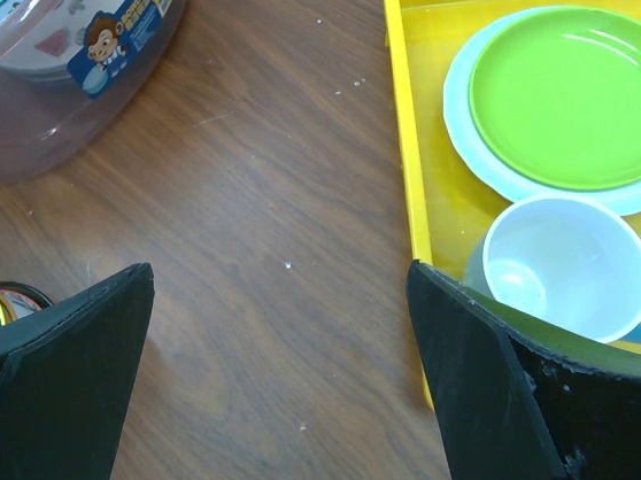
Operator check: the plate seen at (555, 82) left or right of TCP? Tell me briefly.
I'd say right.

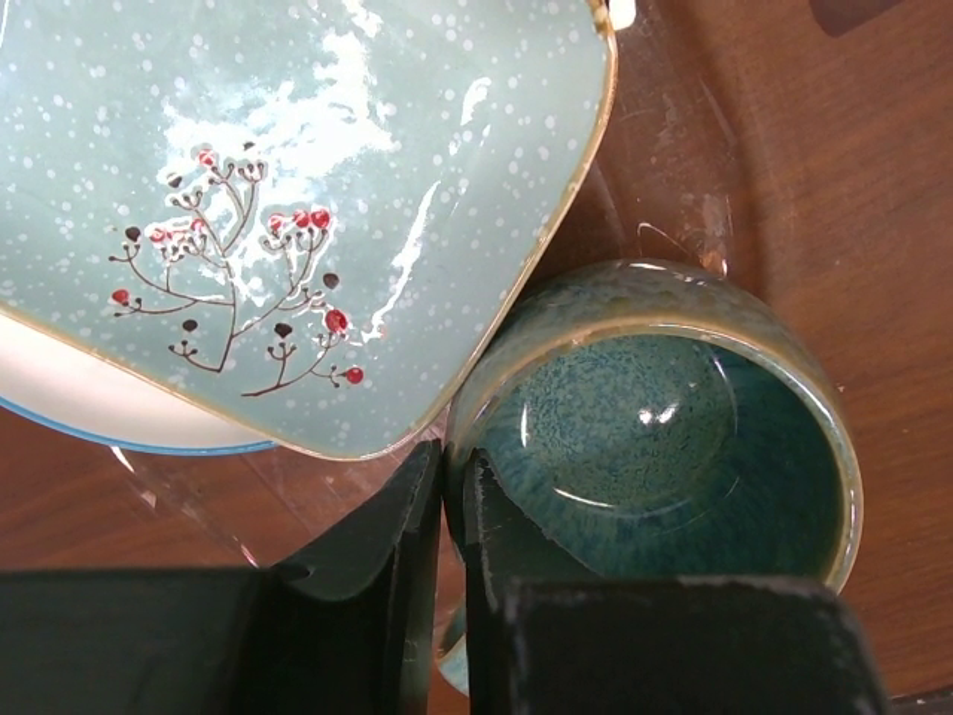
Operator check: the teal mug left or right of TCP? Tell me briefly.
I'd say right.

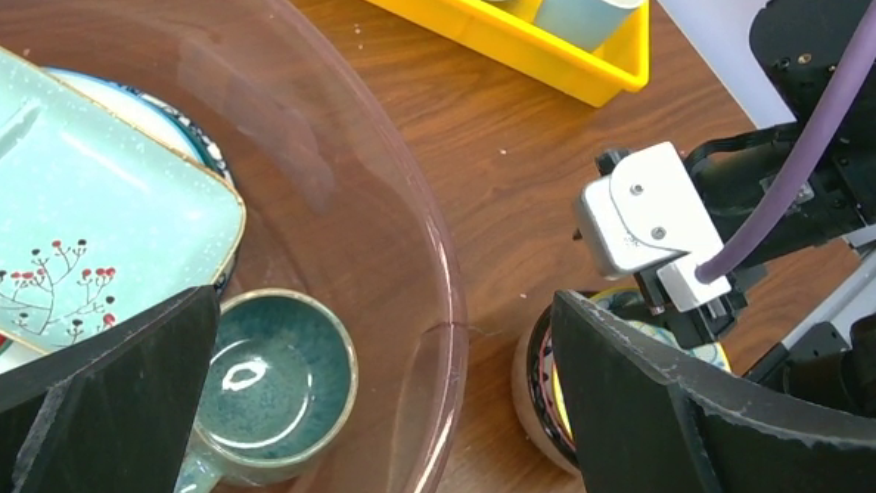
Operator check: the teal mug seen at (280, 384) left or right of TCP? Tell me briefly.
I'd say left.

